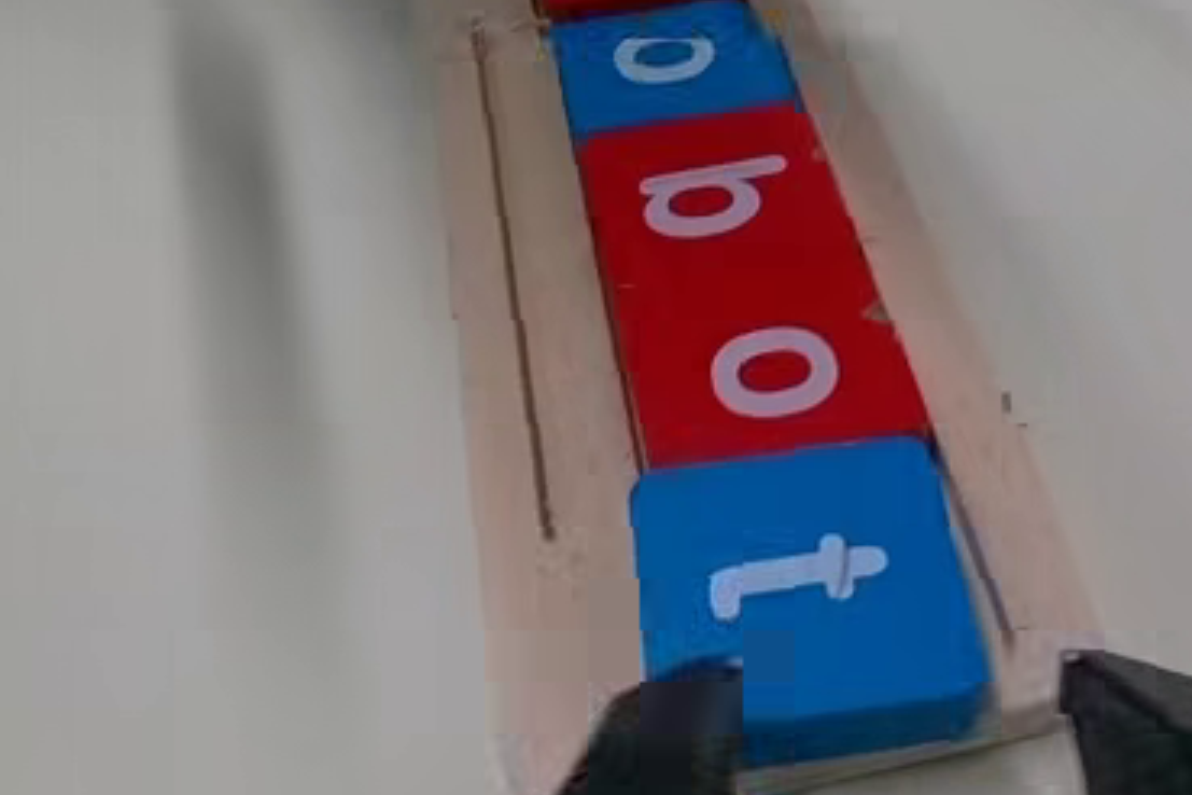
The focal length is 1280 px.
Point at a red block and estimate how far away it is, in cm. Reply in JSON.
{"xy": [754, 334], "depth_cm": 13.8}
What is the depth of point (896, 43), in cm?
20.0
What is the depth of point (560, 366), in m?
0.15
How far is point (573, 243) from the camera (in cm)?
15.9
